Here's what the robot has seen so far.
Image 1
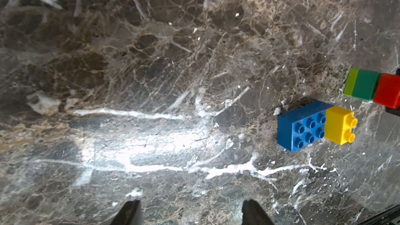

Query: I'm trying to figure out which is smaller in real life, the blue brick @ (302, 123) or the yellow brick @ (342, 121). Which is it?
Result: yellow brick
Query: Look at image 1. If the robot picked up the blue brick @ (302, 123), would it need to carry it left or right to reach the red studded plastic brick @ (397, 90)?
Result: right
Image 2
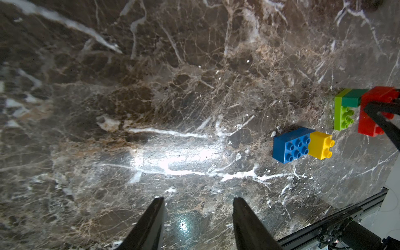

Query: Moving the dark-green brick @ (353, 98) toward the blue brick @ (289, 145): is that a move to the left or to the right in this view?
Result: left
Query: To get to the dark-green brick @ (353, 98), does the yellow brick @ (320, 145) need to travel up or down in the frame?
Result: up
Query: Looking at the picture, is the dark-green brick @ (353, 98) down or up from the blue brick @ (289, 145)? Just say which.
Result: up
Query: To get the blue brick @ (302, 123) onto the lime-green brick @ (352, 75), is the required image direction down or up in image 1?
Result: up
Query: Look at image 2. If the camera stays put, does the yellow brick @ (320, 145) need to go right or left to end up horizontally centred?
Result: left
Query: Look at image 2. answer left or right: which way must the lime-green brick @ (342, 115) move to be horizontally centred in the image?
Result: left
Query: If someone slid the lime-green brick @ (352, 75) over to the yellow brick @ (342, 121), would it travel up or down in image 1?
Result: down
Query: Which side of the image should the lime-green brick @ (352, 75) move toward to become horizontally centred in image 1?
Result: left
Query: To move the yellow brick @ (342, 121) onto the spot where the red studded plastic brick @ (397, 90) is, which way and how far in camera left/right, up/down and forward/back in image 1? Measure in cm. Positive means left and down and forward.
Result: [-6.1, -2.9, 0.6]
